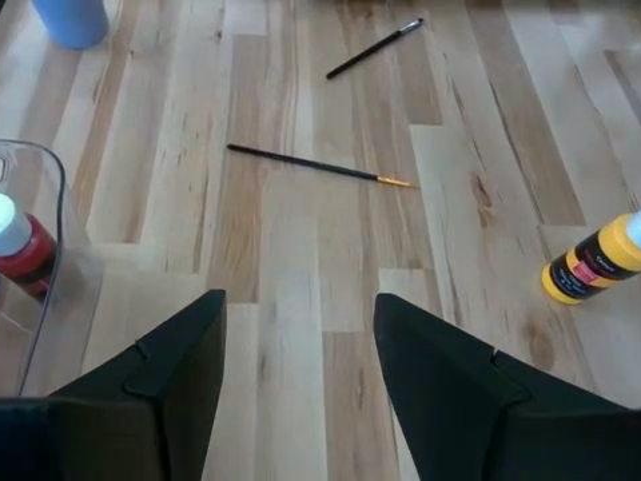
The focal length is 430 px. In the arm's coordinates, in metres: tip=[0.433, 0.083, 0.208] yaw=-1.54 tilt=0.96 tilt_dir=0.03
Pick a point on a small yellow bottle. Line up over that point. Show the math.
Small yellow bottle: at (608, 257)
Where the gripper would land: (285, 451)
Gap right in the image ≈ 0.201 m
Gap up in the image ≈ 0.098 m
Image right, in the arm's axes = (cos(yaw), sin(yaw)) = (cos(-1.54), sin(-1.54)) = (0.031, -1.000)
Image up, in the arm's axes = (-sin(yaw), cos(yaw)) = (1.000, 0.031)
Move = gap right * image right + gap up * image up = 0.201 * (0.031, -1.000) + 0.098 * (1.000, 0.031) = (0.104, -0.198) m
Target = tip + move = (0.433, 0.083) + (0.104, -0.198) = (0.537, -0.115) m
Distance to move = sqrt(0.104^2 + (-0.198)^2) = 0.224 m
Lined up before moving (within 0.02 m)? 0.224 >= 0.02, so no
